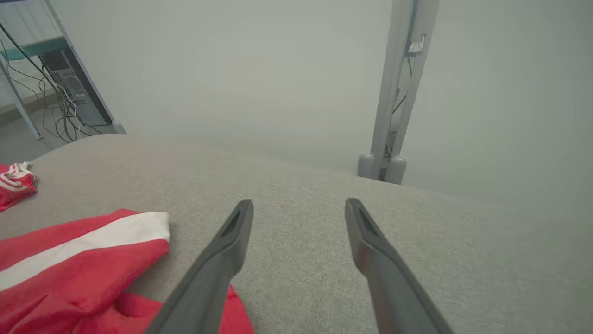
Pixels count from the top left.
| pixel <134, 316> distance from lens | 0.168 metres |
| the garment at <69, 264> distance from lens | 0.164 metres |
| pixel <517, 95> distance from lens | 0.396 metres |
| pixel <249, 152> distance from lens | 0.728 metres |
